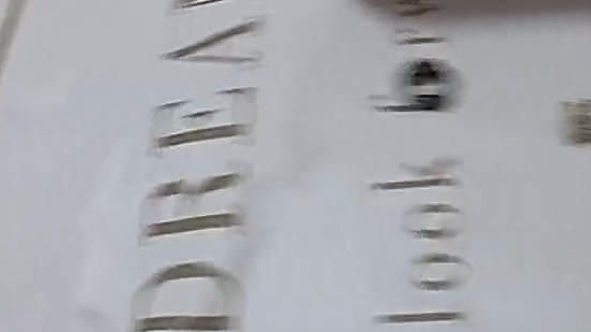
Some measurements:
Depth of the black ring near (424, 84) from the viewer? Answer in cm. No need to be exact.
18 cm
